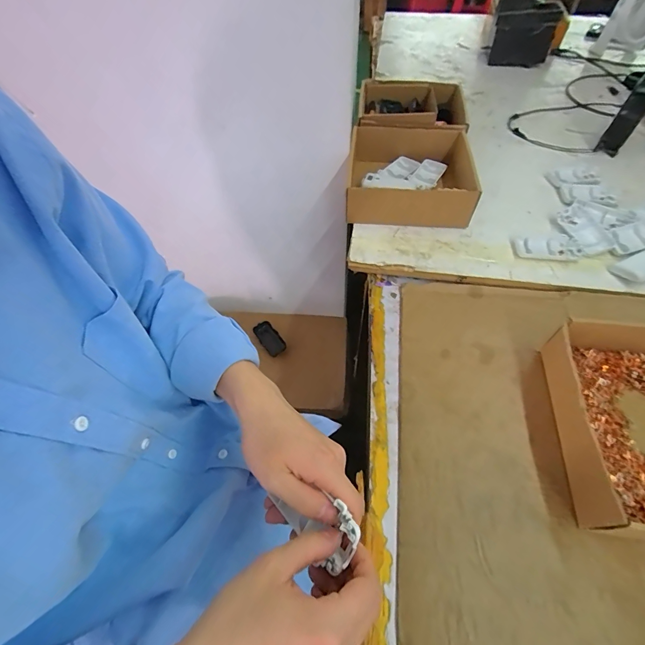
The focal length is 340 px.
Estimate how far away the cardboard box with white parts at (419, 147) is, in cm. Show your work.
Edge pixels: (347, 187), (481, 187)
Physical size ~ 23.9 cm
Apparent size = 481 - 347 = 134 px
Distance = focal length * physical size / apparent size = 340 * 23.9 / 134 = 60.6 cm
